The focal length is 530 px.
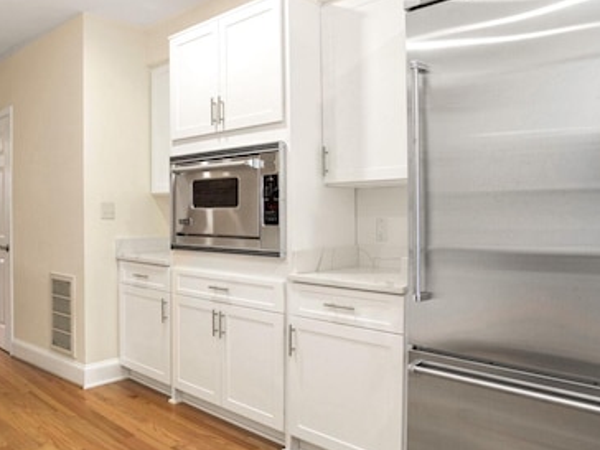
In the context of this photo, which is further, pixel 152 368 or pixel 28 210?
pixel 28 210

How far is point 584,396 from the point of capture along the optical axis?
1.87 m

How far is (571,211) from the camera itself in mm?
1875

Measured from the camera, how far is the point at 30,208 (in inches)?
163

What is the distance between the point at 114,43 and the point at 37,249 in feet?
5.75

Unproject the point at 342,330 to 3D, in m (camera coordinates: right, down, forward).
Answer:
(0.18, 0.47, 2.48)

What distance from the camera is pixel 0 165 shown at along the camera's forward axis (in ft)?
14.9

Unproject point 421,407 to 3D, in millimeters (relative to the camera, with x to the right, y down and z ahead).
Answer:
(458, 715, 2213)

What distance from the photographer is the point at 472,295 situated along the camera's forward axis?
2.08 m

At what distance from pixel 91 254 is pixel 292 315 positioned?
5.67 feet

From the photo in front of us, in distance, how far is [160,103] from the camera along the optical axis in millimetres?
3946

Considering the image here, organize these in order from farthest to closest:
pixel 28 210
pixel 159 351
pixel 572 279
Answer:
pixel 28 210
pixel 159 351
pixel 572 279

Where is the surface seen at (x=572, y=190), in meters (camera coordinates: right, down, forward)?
(0.85, -0.11, 1.87)

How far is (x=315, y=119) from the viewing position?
112 inches

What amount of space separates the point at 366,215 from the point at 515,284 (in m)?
1.16

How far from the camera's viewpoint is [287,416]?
8.84 ft

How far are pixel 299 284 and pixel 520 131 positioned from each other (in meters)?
1.18

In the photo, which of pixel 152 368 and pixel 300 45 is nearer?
pixel 300 45

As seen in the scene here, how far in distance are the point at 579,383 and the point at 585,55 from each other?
3.40 ft

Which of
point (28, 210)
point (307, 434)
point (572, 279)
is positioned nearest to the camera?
point (572, 279)

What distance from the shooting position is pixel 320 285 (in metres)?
2.56

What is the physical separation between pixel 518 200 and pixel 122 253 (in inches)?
107

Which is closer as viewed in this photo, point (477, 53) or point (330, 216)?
point (477, 53)
